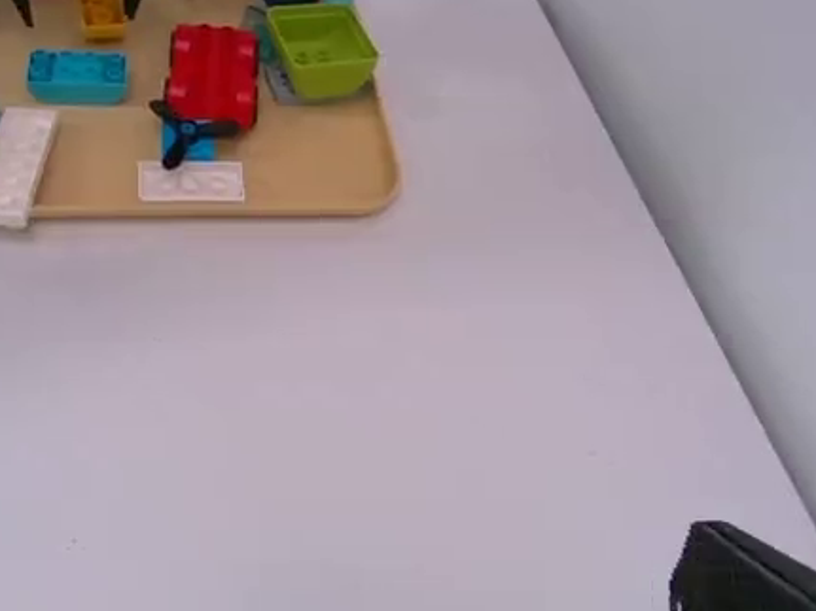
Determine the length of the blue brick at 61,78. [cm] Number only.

6.2

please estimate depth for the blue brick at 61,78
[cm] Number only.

48.3

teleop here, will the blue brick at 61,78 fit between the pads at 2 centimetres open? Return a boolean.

False

